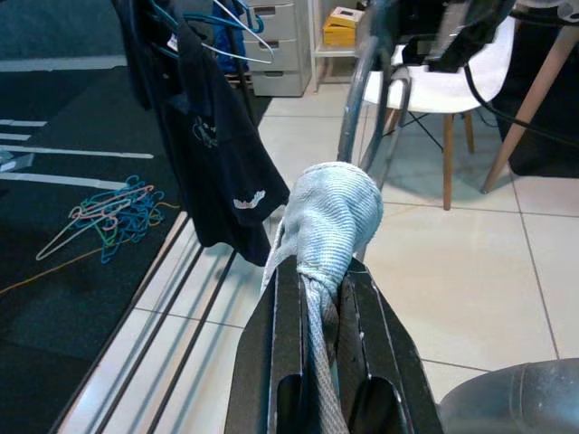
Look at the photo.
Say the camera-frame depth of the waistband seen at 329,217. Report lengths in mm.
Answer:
Around 94 mm.
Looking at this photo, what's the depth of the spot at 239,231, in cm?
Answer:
Around 91.9 cm.
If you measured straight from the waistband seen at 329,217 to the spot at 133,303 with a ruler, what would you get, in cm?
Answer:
Around 110.2 cm.
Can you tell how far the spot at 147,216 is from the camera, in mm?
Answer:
Around 1260 mm.
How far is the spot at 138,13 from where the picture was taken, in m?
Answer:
Around 0.579 m.
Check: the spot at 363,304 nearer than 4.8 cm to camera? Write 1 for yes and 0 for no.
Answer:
0
